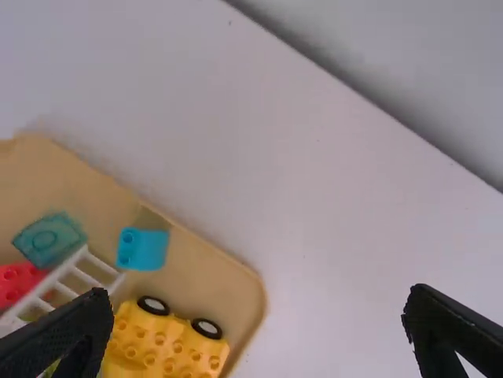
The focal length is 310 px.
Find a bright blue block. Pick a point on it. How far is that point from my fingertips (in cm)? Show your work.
Where the fingertips would meet: at (259, 303), depth: about 9.5 cm
Bright blue block: at (143, 249), depth: about 24.6 cm
Forward = object depth - fingertip depth = 24.6 - 9.5 = 15.1 cm
Right of the fingertips: about -9.3 cm
Down from the fingertips: about 1.2 cm
Straight-line distance = sqrt(forward^2 + right^2 + down^2) = sqrt(15.1^2 + (-9.3)^2 + 1.2^2) = 17.8 cm
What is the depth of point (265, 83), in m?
0.295
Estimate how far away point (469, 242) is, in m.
0.305
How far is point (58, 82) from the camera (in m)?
0.277
